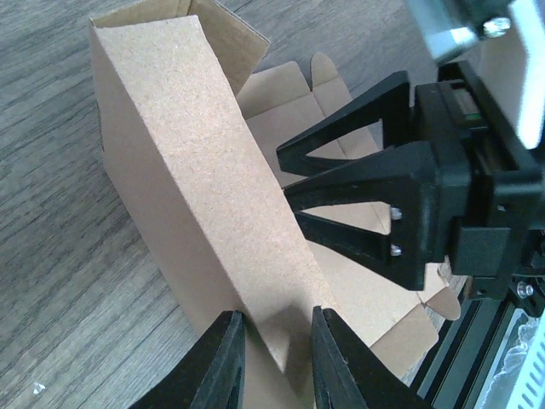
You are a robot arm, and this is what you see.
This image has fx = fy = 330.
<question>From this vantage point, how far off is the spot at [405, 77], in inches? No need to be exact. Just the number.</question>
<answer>6</answer>
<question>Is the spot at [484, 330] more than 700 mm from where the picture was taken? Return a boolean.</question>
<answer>false</answer>
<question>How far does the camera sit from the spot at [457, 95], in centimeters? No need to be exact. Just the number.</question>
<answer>13</answer>
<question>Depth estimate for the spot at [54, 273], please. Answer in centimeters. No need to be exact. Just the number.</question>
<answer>18</answer>
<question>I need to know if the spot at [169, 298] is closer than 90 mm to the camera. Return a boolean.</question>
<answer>false</answer>
